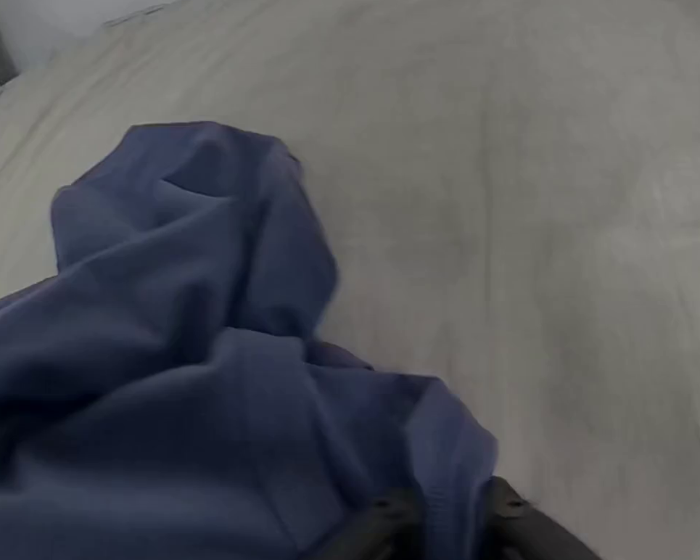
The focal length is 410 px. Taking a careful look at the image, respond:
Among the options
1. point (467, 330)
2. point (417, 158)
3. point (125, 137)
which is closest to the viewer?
point (467, 330)

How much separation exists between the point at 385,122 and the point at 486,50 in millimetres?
109

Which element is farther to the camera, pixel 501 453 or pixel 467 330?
pixel 467 330

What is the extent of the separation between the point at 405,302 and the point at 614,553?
111 mm

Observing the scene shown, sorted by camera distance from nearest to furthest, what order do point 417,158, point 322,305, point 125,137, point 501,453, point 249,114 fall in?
point 501,453 → point 322,305 → point 417,158 → point 249,114 → point 125,137

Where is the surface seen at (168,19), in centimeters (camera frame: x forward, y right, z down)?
(60.8, -34.8, -44.8)

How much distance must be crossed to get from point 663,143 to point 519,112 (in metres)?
0.08

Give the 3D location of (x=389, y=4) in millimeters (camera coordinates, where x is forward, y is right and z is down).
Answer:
(352, 23, -272)

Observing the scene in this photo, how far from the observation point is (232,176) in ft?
0.68

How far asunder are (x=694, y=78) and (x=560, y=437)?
26.9 cm

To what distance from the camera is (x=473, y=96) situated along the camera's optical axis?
21.7cm

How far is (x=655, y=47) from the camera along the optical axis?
0.733ft

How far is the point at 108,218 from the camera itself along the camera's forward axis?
0.21 meters

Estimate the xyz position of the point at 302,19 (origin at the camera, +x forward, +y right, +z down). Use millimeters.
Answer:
(369, -62, -259)

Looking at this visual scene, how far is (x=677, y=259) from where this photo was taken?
0.420 ft

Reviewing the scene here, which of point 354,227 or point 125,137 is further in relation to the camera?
point 125,137

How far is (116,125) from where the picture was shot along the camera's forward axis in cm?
32.2

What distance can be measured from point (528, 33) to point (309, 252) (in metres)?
0.25

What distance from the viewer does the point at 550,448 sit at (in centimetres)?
10.7

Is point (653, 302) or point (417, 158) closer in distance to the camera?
point (653, 302)

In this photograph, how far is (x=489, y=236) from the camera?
0.16m

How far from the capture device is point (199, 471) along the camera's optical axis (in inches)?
5.00

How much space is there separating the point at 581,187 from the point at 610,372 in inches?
3.48
